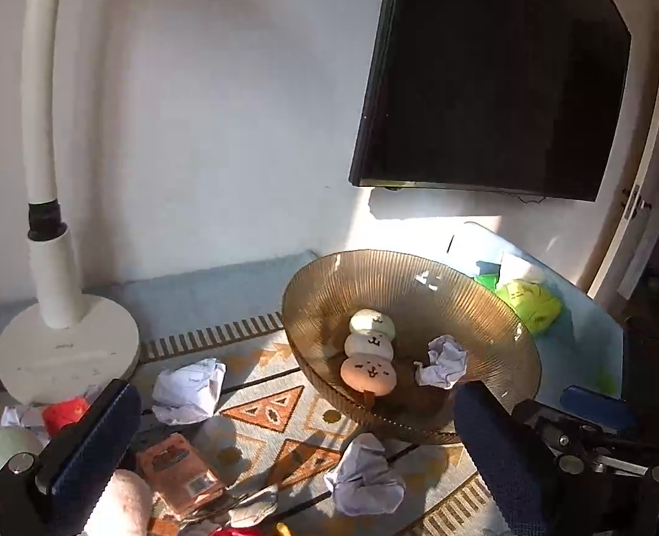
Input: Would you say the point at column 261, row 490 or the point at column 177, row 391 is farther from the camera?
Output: When the point at column 261, row 490 and the point at column 177, row 391 are compared by camera distance, the farther is the point at column 177, row 391.
